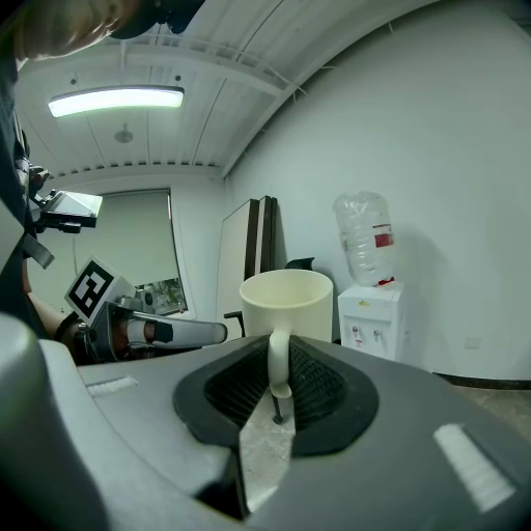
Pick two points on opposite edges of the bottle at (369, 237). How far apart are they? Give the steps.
Physical size ≈ 24.2 cm
Edges: (341, 244), (391, 232)
Size in pixels = √((391 - 341)² + (244 - 232)²) = 51 px
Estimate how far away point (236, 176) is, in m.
2.14
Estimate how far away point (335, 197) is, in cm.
114.4
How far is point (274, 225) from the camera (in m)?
1.59
